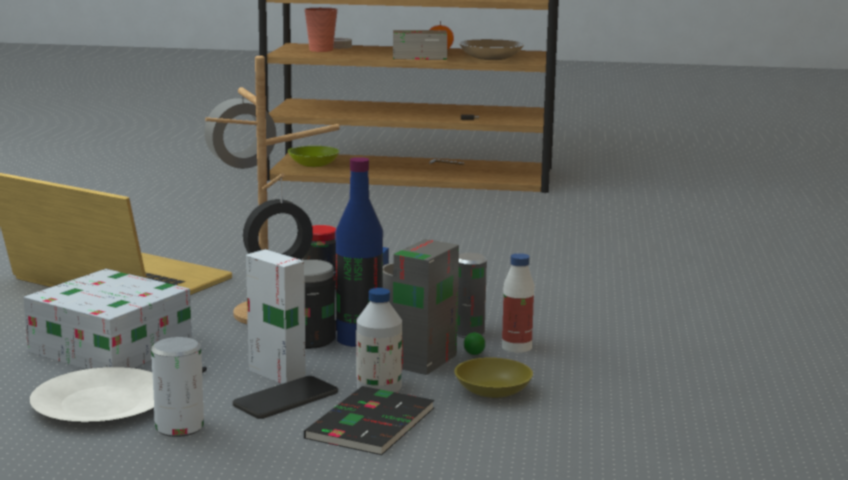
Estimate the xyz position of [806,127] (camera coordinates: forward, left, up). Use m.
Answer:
(3.892, -1.160, 0.341)

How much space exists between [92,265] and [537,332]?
2.567 ft

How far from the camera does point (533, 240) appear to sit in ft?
8.77

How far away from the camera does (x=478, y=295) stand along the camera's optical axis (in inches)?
82.27

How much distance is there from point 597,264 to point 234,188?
97.8cm

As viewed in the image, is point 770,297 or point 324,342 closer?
point 324,342

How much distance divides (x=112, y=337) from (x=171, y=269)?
1.642 ft

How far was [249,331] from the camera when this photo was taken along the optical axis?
1942 millimetres

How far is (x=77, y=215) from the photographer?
2203 millimetres

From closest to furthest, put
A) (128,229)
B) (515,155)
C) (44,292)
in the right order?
(44,292) < (128,229) < (515,155)

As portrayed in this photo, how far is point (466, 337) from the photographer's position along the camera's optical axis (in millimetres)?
2032

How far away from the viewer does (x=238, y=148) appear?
11.460ft

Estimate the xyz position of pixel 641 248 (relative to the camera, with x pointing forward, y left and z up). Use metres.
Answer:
(2.626, -0.445, -0.017)

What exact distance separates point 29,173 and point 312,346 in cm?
142.5

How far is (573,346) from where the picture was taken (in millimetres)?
2083

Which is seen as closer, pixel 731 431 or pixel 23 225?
pixel 731 431

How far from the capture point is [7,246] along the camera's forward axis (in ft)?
7.70

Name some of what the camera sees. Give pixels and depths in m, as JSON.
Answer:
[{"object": "ball", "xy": [474, 343], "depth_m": 2.020}]
